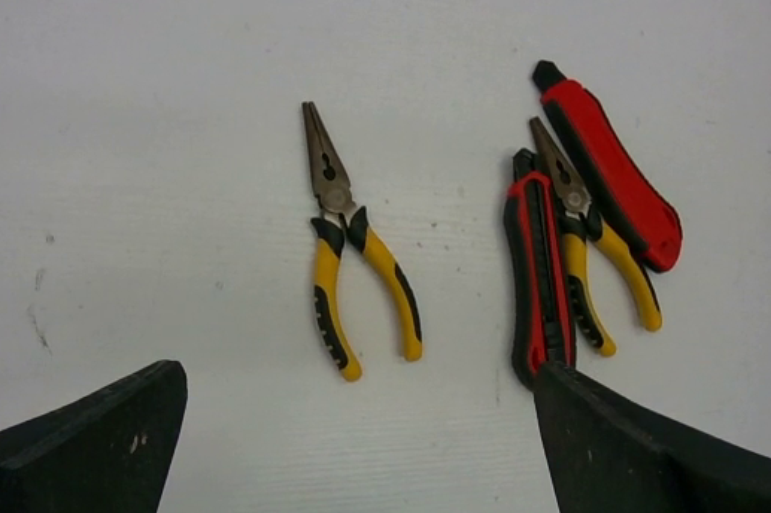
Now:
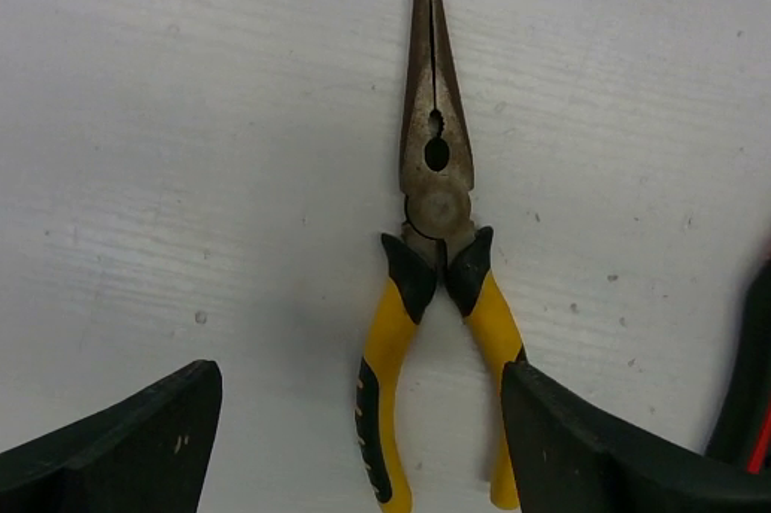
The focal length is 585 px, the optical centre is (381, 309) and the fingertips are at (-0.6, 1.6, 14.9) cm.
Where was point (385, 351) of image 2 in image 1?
[326, 274]
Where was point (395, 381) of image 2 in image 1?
[335, 291]
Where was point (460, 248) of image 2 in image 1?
[351, 215]
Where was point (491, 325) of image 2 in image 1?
[377, 253]
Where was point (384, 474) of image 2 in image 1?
[340, 348]
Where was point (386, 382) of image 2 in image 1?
[330, 291]
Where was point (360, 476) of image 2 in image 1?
[325, 354]
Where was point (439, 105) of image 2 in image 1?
[325, 150]
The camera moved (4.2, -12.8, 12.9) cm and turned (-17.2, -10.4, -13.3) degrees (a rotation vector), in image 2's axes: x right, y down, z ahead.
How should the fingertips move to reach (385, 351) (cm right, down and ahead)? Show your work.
Same point in image 1: (326, 274)
Lens distortion: small
Without the rotation = (326, 274) rotated by (17.2, 10.4, 13.3) degrees = (464, 90)
Shift in y = 90 - 351 = -261 px
Pixels from centre = 90 - 309 = -219 px
Depth = (focal length · move down - pixels from centre · move ahead) / shift = (585 · (-12.8) - (-219) · 12.9) / (-261) = (-7488 - (-2825.1)) / (-261) = -4662.9 / (-261) = 17.9 cm
Right of the camera = (x - centre x) · depth / focal length = (385 - 381) · 17.9 / 585 = 0.1 cm
Down from the camera = (y - centre y) · depth / focal length = (351 - 309) · 17.9 / 585 = 1.3 cm
From the fingertips = (right, down, depth) - fingertips = (0.1, 1.3, 17.9) - (-0.6, 1.6, 14.9) = (0.7, -0.3, 3.0) cm
Between the fingers? no
